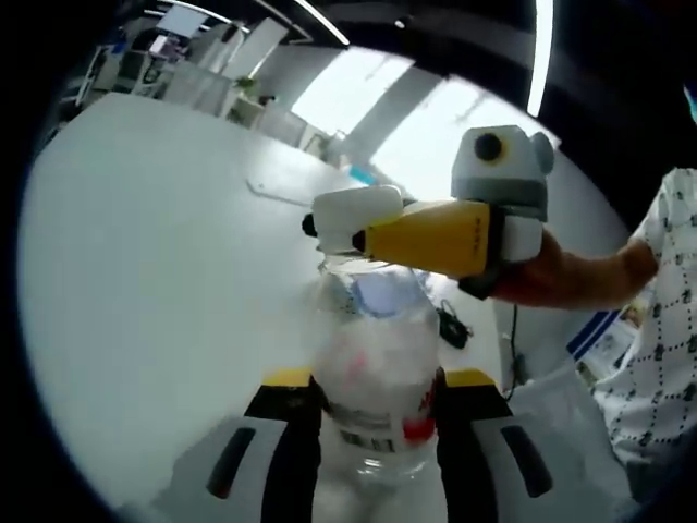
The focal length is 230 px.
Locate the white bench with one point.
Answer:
(153, 283)

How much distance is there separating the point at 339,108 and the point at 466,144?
3.732 metres

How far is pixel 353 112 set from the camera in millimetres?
2868

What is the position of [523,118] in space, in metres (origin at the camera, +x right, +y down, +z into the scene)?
(1.883, -1.849, 1.924)

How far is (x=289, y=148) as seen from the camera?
84.7cm

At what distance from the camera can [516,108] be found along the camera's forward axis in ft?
6.349

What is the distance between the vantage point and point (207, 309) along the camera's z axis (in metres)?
0.148

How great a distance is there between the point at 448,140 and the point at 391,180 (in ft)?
2.940

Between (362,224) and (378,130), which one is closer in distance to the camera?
(362,224)

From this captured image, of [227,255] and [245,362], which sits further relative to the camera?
[227,255]

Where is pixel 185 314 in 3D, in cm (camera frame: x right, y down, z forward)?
(-13.9, 3.4, 13.0)

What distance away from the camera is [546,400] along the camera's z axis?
0.941 ft

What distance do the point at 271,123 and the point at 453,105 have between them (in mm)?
2342

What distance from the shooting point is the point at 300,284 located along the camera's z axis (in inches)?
10.17

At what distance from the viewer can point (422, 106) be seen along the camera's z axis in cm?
246.1

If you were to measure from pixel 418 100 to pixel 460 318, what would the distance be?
308.1cm

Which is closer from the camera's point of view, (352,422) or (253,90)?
(352,422)

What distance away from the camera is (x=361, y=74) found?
2.748m
